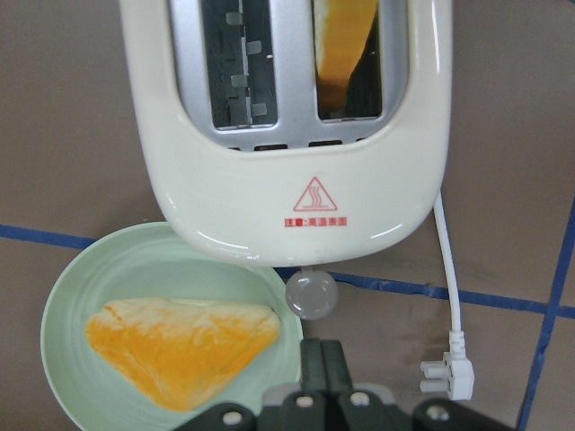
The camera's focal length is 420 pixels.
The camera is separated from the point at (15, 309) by 329 mm.
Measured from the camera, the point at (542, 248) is 335 mm away.
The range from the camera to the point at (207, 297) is 326 mm.
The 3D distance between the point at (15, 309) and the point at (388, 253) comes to 300 mm.
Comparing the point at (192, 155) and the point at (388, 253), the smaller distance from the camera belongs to the point at (192, 155).
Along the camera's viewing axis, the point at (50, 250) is 323 mm out.
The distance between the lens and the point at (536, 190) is 328 mm.
